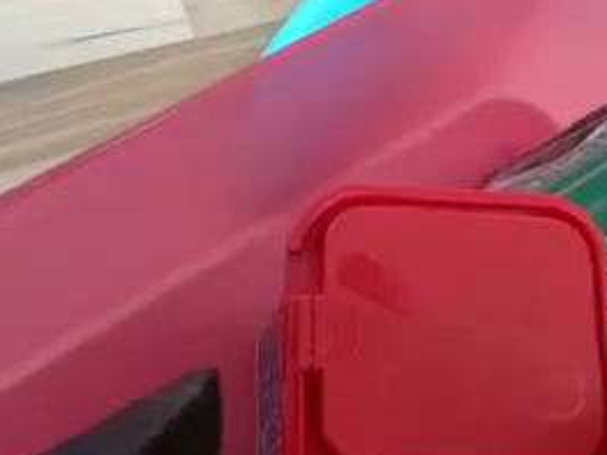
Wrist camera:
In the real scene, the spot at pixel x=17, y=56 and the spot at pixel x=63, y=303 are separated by 7 centimetres, point to point.
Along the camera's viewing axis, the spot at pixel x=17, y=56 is 19 centimetres out.
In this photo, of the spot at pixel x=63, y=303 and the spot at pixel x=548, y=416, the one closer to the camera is the spot at pixel x=548, y=416.
